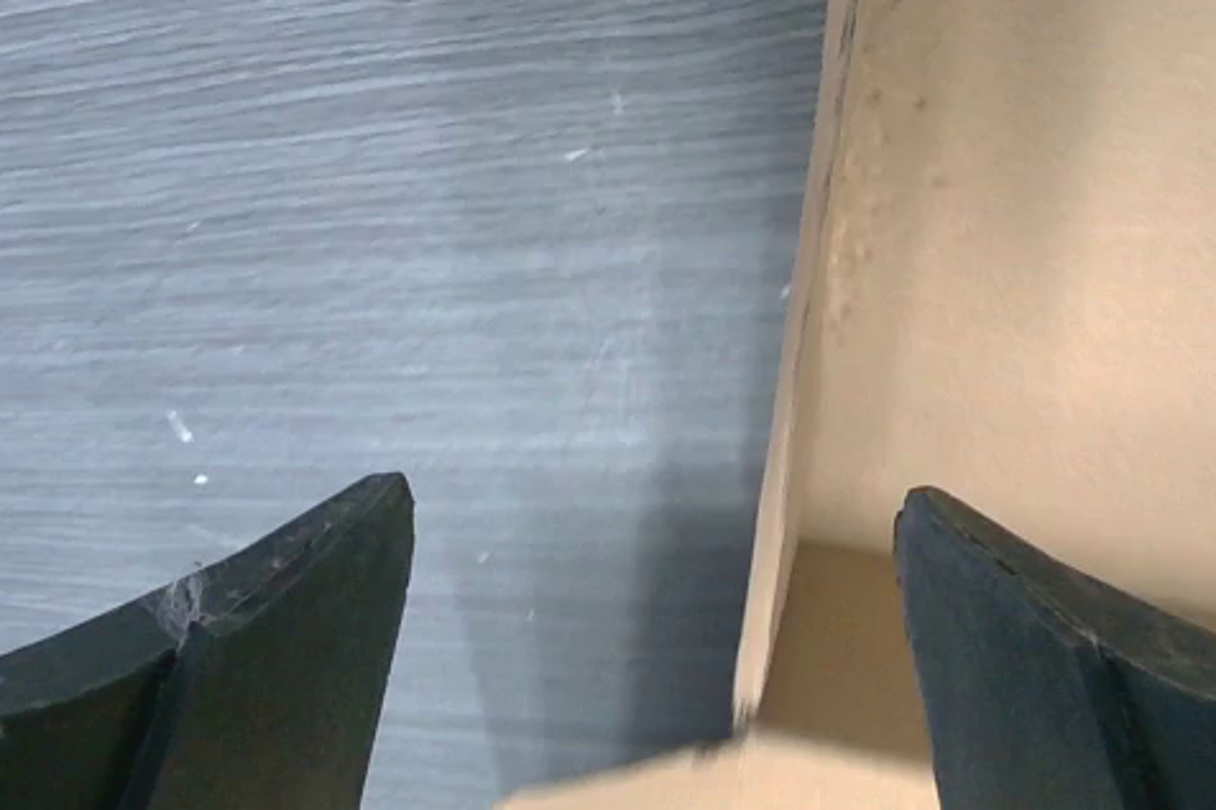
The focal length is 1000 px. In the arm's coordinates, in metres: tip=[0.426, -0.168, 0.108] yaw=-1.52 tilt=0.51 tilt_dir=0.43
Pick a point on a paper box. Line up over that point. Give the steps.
Paper box: at (1135, 282)
Where the gripper would land: (725, 300)
Gap right in the picture ≈ 0.086 m
Gap up in the picture ≈ 0.012 m
Picture right, in the arm's axes = (cos(yaw), sin(yaw)) = (cos(-1.52), sin(-1.52)) = (0.051, -0.999)
Picture up, in the arm's axes = (-sin(yaw), cos(yaw)) = (0.999, 0.051)
Move = gap right × picture right + gap up × picture up = 0.086 × (0.051, -0.999) + 0.012 × (0.999, 0.051) = (0.016, -0.085) m
Goal = tip + move = (0.426, -0.168) + (0.016, -0.085) = (0.442, -0.253) m
Length of the move = √(0.016² + (-0.085)²) = 0.086 m
Lined up before the move (within 0.02 m)? 0.086 ≥ 0.02, so no
